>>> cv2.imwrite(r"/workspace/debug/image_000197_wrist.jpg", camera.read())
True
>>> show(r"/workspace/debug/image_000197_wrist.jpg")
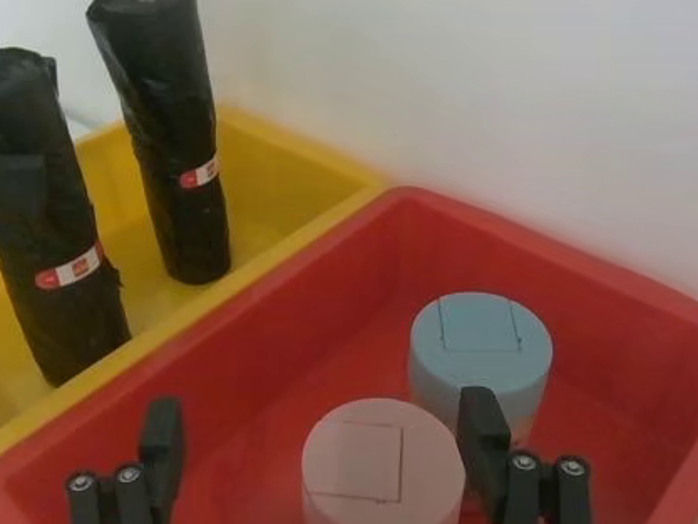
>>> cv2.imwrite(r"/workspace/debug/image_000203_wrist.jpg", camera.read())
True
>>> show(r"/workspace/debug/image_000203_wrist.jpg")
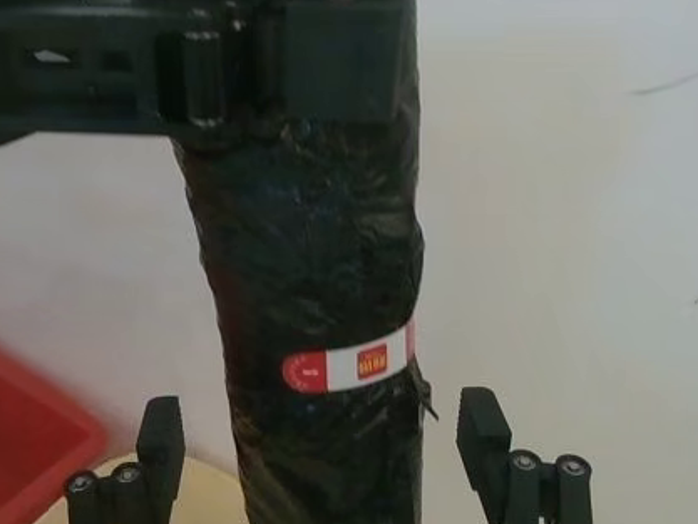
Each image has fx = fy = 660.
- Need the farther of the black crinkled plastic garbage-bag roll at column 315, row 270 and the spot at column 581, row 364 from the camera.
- The spot at column 581, row 364.
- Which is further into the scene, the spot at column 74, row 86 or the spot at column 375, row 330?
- The spot at column 375, row 330.
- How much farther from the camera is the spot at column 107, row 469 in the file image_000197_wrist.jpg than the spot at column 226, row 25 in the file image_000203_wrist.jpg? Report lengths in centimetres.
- 14.3 cm.
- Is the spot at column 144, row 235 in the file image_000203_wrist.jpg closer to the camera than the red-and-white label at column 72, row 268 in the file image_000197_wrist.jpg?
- No.
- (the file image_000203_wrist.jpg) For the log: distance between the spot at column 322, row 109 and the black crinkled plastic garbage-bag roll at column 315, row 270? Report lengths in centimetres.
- 3.1 cm.
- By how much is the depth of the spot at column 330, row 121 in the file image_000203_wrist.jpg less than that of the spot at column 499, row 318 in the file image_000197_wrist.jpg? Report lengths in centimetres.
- 13.6 cm.
